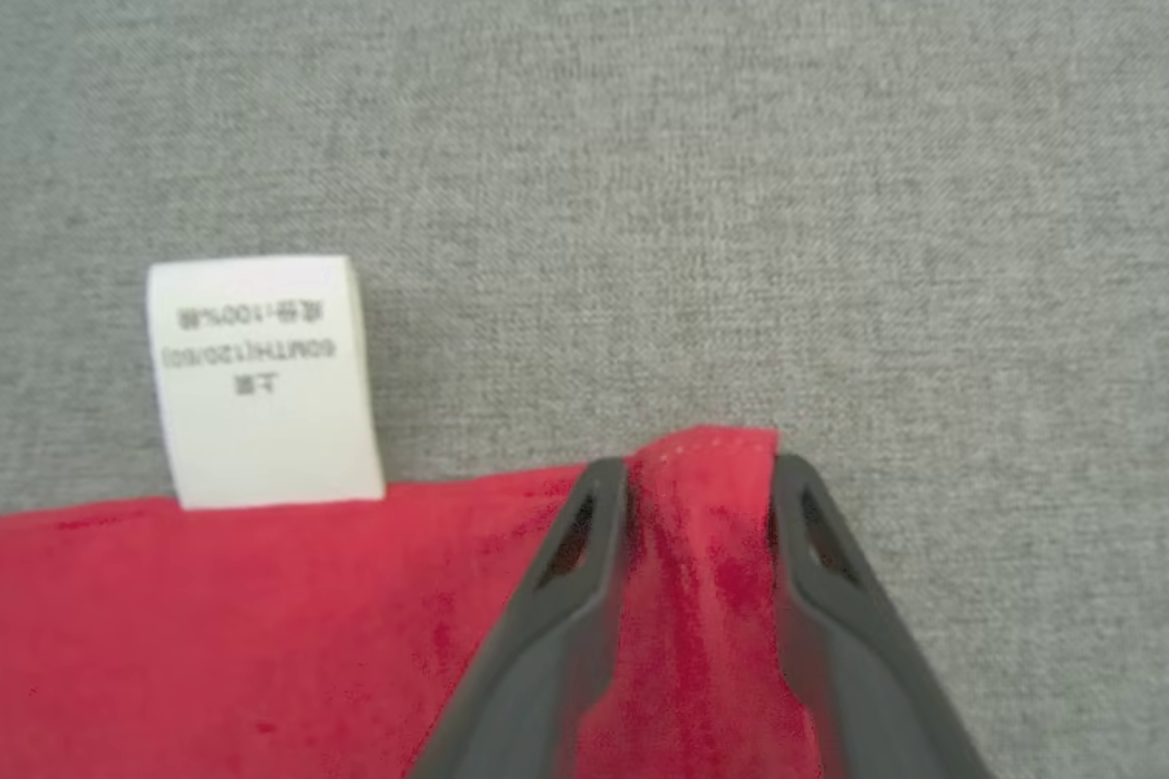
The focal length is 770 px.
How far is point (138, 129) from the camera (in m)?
0.125
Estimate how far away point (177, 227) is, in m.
0.119
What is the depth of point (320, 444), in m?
0.098
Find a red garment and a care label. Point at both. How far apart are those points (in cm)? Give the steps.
Red garment: at (51, 722), depth ≈ 9.6 cm
Care label: at (257, 316), depth ≈ 9.2 cm
Difference in the image plane ≈ 6.0 cm
Depth difference = 9.6 - 9.2 = 0.4 cm
Total distance = √(difference in the image plane² + depth difference²) = √(6.0² + 0.4²) = 6.0 cm
